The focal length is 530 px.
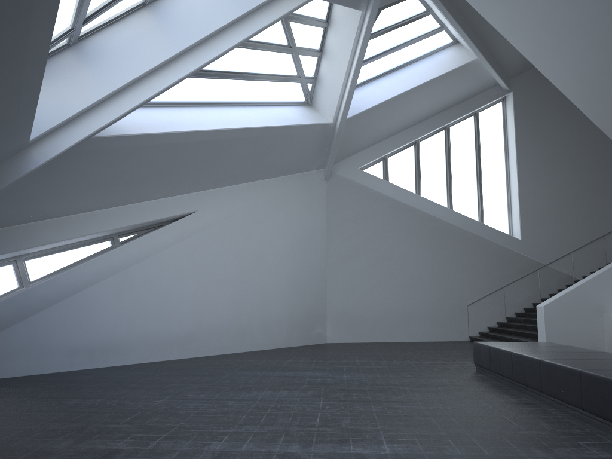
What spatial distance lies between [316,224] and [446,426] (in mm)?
12456

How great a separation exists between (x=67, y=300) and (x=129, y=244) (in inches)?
75.3

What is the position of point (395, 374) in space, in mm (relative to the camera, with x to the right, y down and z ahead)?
(1675, 2699, 9869)

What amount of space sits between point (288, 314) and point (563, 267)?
1116cm

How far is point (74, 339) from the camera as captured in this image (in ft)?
34.2

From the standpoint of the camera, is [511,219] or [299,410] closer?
[299,410]

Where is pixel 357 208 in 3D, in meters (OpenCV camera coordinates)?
(1.80, -0.75, 18.68)

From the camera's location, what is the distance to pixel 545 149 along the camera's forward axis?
68.1 feet

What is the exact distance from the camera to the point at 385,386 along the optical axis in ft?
27.6

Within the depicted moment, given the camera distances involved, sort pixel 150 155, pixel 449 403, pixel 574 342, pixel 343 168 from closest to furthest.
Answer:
1. pixel 449 403
2. pixel 150 155
3. pixel 574 342
4. pixel 343 168

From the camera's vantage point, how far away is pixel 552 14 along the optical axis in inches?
425

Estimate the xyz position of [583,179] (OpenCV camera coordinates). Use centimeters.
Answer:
(1095, -197, 2095)

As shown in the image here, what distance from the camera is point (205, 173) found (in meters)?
13.5

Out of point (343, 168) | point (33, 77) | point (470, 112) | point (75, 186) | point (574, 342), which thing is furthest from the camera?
point (470, 112)

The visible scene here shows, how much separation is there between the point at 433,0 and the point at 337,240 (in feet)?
26.4

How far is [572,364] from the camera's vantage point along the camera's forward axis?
6.42 metres

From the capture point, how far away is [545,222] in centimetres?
2031

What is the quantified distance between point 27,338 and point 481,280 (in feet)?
49.3

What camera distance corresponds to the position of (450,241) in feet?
63.4

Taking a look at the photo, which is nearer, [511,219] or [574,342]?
[574,342]

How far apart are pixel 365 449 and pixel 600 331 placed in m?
10.4

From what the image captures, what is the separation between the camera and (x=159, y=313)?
39.9 ft

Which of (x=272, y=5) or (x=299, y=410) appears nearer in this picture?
(x=299, y=410)
